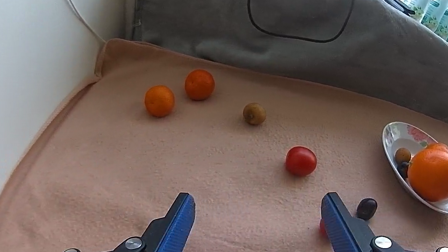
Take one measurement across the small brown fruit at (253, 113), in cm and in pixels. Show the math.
Actual span ≈ 2.9 cm
Endpoints: (245, 105), (262, 122)
Apparent span = √((262 − 245)² + (122 − 105)²) = 24 px
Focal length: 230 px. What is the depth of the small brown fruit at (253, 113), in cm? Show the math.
Distance from the camera = focal length × actual span ÷ apparent span = 230 × 2.9 ÷ 24 = 27.8 cm
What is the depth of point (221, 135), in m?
0.266
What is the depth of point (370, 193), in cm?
25.1
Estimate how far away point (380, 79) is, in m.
0.376
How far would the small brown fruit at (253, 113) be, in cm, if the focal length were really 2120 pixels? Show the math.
Distance from the camera = focal length × actual span ÷ apparent span = 2120 × 2.9 ÷ 24 = 256.2 cm
